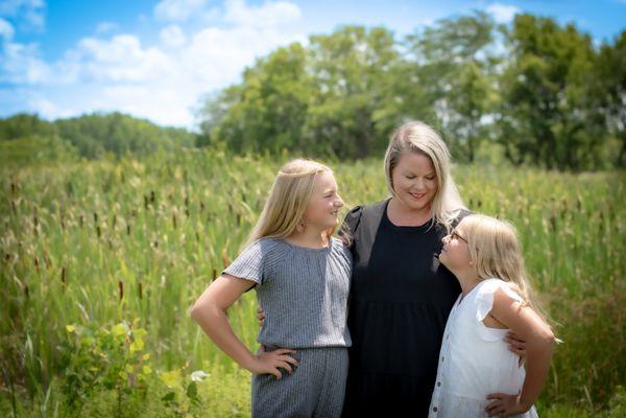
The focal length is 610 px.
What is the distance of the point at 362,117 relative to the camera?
4159 centimetres

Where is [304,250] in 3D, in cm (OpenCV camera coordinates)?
(-4, 18, 271)

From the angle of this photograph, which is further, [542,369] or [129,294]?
[129,294]

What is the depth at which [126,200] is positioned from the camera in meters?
7.61

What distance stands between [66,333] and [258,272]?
2.89m

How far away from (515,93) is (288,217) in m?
34.1

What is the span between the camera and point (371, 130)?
4250cm

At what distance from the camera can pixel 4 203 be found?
7703 millimetres

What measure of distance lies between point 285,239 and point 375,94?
3917cm

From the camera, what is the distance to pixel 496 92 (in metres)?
34.8

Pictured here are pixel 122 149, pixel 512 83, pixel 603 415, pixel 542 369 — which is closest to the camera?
pixel 542 369

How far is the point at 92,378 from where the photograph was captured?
3.77 m

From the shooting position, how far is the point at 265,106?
137 feet

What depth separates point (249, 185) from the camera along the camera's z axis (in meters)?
7.45

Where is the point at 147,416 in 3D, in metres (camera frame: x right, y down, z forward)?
(-1.01, 1.27, 3.72)

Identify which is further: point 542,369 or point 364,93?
point 364,93

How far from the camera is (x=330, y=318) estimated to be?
2.71 meters

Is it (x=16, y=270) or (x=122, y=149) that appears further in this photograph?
(x=122, y=149)

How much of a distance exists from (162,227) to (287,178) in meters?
3.46

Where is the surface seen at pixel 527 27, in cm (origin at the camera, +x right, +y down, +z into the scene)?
(1274, -1076, 3609)

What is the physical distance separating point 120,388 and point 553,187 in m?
9.55

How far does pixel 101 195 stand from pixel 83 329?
4520 mm

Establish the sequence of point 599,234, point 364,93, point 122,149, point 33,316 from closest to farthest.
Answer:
point 33,316 < point 599,234 < point 122,149 < point 364,93
